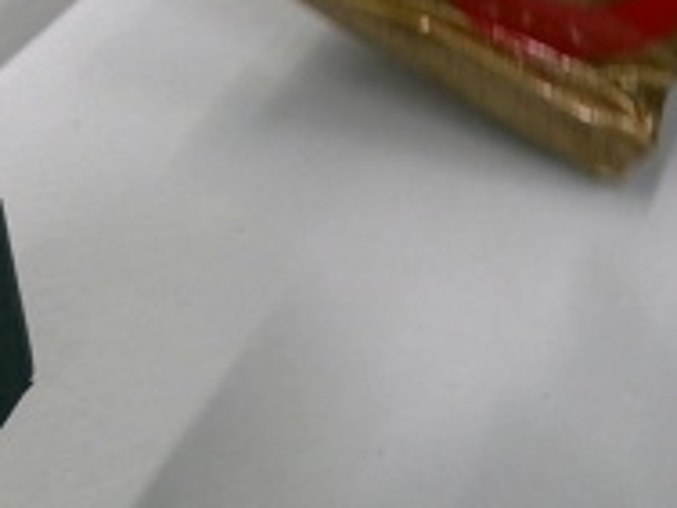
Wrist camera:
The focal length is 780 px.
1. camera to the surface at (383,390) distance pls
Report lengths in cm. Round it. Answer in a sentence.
The surface at (383,390) has a depth from the camera of 13 cm.
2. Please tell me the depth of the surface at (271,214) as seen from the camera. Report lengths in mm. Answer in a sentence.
The depth of the surface at (271,214) is 147 mm.
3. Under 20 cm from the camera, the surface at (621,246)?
yes
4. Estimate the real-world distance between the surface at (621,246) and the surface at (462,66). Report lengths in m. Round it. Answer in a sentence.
The distance separating the surface at (621,246) and the surface at (462,66) is roughly 0.04 m.
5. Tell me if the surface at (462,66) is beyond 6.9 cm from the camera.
yes
